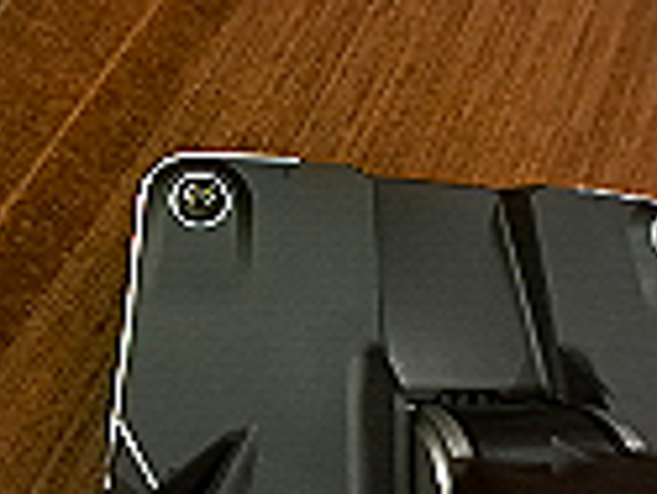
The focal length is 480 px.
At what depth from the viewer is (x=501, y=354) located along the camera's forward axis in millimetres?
497

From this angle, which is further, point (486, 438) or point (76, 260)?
point (76, 260)

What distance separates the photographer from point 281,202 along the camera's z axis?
0.46 m

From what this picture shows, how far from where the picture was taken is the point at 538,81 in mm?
940

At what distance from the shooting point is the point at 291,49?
807 mm

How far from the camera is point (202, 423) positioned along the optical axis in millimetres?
390

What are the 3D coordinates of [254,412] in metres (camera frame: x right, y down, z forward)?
(-0.062, 0.139, 0.399)

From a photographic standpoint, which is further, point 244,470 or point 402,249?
point 402,249

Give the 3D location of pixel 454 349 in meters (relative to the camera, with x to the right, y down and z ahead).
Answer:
(0.128, 0.104, 0.486)

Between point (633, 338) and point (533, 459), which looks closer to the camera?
point (533, 459)

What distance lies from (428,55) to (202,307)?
682mm

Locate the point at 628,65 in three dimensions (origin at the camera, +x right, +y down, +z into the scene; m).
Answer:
(0.630, -0.382, 1.010)

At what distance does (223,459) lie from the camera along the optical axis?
0.355 feet

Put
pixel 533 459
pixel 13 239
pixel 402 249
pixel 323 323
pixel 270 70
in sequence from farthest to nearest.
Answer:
pixel 270 70, pixel 13 239, pixel 402 249, pixel 323 323, pixel 533 459

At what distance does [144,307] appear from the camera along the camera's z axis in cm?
40.7

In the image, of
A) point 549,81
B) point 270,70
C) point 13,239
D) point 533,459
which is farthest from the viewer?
point 549,81

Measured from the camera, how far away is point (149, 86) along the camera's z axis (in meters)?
0.73

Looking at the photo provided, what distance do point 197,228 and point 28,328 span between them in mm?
361

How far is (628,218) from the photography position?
564 millimetres

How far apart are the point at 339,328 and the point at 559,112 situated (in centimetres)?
75.4

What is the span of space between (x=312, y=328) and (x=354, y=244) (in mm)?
92

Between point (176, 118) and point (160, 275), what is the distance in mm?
399

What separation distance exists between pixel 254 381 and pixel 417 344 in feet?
0.56
